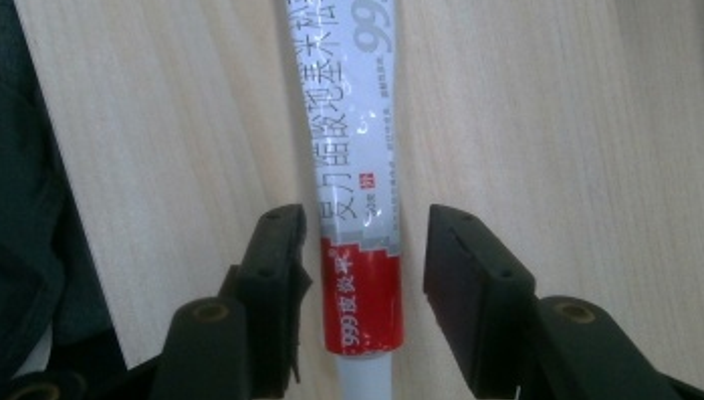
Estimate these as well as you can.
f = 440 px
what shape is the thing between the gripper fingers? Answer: It's long and narrow, with a slimmer cap at the bottom end.
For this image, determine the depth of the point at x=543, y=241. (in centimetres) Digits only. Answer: 13.1
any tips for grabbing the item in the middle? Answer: Grip gently, avoid squeezing the contents out.
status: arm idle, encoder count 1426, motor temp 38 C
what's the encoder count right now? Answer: The encoder count is 1426.
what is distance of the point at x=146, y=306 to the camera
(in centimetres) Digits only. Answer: 12.3
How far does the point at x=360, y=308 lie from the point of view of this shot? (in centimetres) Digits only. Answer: 11.1
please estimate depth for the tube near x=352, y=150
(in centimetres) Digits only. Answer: 10.9
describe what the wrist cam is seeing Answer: A white and red tube with Chinese text and a white cap sits on a light wood-look surface between two black gripper fingers, with dark fabric at the left edge.
